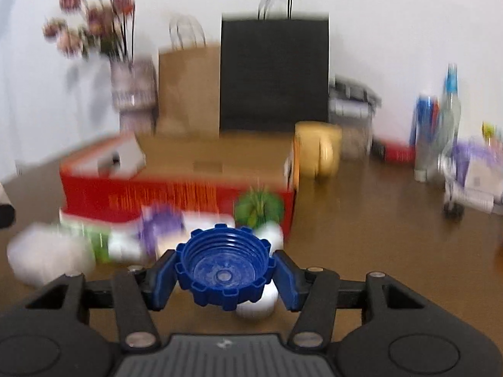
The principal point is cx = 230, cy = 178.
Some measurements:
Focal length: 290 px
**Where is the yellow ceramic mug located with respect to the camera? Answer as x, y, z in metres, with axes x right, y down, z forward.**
[0.170, -0.086, 0.497]

